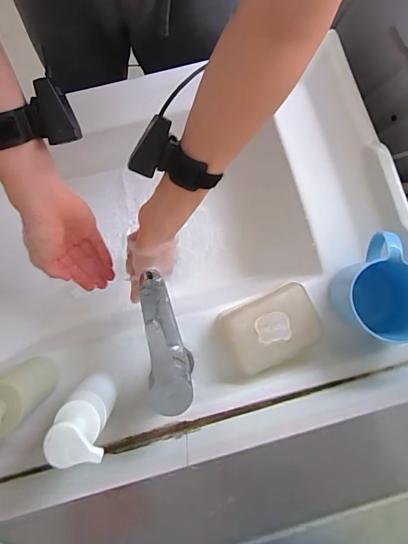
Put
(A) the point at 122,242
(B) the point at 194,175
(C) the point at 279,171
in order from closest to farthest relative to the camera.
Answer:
1. (B) the point at 194,175
2. (C) the point at 279,171
3. (A) the point at 122,242

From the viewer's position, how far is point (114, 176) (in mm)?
646

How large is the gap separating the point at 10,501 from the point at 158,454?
0.535ft

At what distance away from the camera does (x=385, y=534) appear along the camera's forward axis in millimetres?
104

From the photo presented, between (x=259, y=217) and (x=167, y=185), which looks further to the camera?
(x=259, y=217)

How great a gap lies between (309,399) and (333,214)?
0.780 feet

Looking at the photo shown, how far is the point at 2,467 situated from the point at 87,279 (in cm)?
22.4

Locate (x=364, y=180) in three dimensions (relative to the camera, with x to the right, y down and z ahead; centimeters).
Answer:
(22.6, -13.3, 53.5)

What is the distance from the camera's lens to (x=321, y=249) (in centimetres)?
55.6

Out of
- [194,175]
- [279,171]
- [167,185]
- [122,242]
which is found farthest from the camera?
[122,242]

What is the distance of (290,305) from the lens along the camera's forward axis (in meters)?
0.515

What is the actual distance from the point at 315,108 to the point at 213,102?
0.261 metres

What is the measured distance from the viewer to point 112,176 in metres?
0.645

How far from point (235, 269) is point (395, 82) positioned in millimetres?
375

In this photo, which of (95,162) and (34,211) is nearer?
(34,211)

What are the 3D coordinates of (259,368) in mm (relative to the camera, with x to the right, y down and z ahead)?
(66, 107, 514)

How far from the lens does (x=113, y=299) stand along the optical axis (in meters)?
0.665

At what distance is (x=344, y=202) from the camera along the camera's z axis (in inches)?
21.53

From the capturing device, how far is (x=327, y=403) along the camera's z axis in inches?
19.50

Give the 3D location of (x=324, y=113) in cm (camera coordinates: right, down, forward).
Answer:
(18.0, -23.7, 53.6)

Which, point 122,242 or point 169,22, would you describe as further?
point 122,242

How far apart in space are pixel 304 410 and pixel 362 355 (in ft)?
0.337

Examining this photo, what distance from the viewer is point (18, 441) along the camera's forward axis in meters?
0.504
